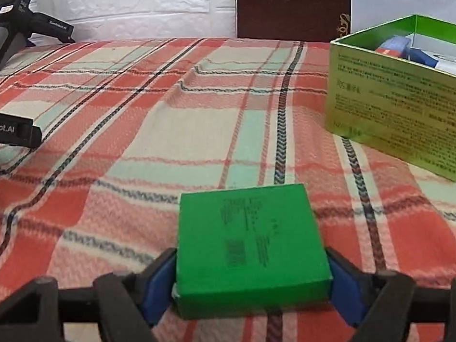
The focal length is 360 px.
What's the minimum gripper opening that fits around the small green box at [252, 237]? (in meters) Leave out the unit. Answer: 0.053
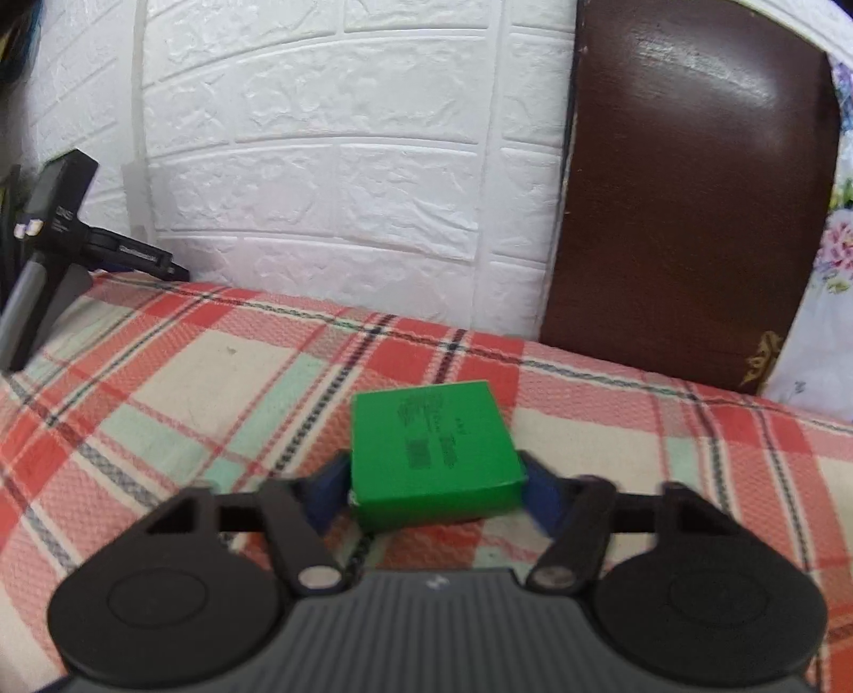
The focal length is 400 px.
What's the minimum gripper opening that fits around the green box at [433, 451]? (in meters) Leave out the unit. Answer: 0.058
